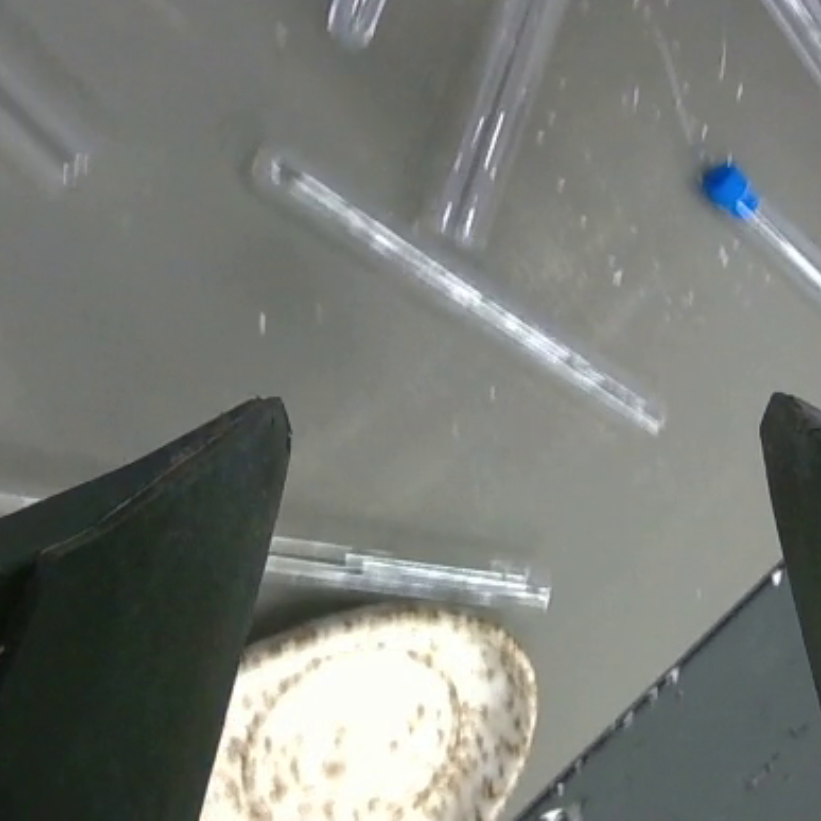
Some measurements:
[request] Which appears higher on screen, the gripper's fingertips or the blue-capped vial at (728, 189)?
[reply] In the image, the blue-capped vial at (728, 189) appears higher than the gripper's fingertips.
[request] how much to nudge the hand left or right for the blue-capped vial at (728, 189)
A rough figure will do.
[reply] Just about 7 cm right.
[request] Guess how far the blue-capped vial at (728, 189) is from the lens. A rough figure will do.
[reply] Around 27 cm.
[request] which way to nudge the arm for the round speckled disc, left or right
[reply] Left, as far as I can tell.
